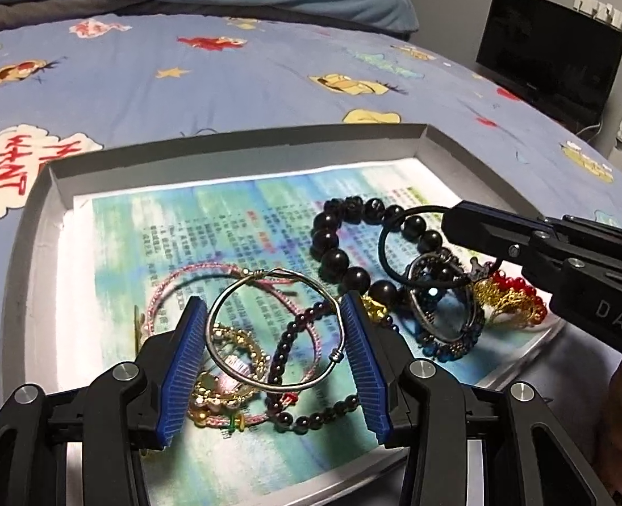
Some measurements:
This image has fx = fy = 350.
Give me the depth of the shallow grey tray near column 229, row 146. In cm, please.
21
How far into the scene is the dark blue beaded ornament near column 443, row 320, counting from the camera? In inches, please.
7
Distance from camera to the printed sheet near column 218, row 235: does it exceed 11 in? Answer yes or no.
no
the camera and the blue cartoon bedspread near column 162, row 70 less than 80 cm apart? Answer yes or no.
yes
